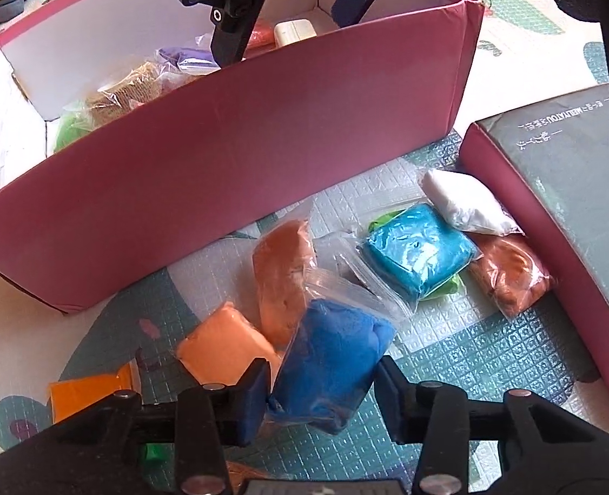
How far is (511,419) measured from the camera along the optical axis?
0.08 m

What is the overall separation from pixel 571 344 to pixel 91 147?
0.26m

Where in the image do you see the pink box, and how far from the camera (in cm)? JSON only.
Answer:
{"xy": [217, 169], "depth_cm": 19.0}

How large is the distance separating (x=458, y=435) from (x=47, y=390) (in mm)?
236

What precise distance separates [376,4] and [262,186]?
175mm

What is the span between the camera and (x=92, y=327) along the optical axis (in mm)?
219

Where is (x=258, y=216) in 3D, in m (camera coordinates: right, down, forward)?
(-0.027, -0.018, 0.238)

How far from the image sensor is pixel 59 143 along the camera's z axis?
0.26m

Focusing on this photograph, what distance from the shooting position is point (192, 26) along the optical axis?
307 millimetres

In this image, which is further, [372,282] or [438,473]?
[372,282]

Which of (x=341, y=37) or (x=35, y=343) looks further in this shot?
(x=35, y=343)

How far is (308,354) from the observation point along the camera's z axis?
0.13 m

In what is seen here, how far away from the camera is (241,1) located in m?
0.13

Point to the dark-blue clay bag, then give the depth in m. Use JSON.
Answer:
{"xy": [331, 361], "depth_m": 0.133}

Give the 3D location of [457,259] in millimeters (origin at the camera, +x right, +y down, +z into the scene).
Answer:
(75, 6, 189)

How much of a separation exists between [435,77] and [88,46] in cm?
27.1

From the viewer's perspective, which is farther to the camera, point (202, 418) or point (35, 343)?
point (35, 343)

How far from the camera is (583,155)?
0.21 metres

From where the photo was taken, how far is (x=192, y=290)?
0.23 metres
